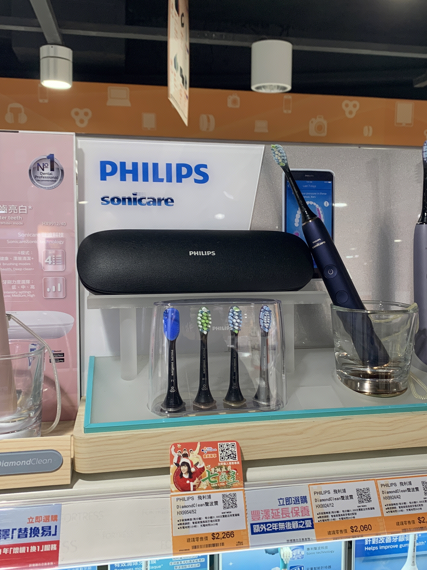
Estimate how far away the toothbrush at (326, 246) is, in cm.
59.1
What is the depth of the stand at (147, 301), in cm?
57.0
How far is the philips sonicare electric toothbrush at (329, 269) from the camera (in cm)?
59.1
